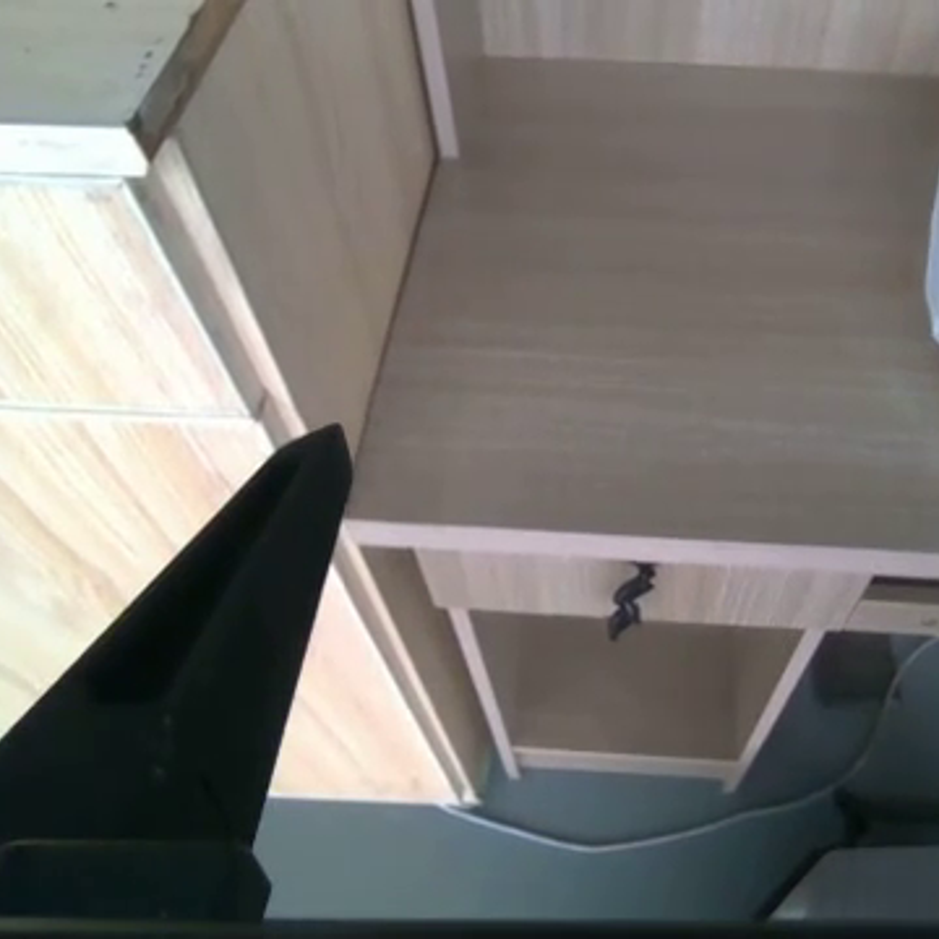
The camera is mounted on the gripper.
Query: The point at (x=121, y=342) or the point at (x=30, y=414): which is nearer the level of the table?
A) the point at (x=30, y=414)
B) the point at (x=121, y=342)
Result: A) the point at (x=30, y=414)
